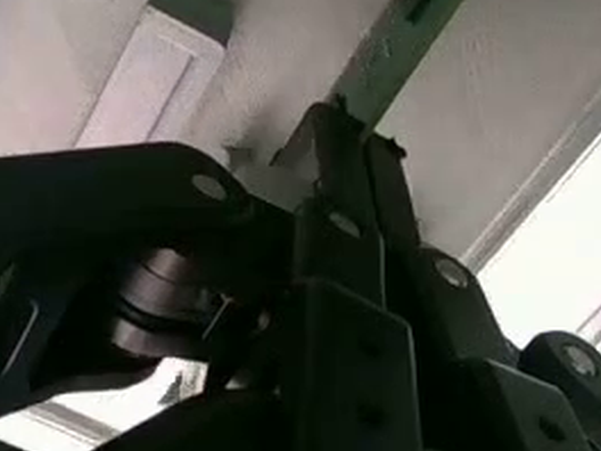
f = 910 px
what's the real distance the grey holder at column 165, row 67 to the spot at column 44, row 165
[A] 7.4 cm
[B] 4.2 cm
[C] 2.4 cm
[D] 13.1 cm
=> A
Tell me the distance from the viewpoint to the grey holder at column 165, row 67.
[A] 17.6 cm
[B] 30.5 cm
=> A
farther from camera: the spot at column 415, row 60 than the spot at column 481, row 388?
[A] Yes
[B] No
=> A
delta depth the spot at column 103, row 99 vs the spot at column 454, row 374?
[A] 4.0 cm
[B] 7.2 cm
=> B
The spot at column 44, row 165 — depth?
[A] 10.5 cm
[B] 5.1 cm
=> A
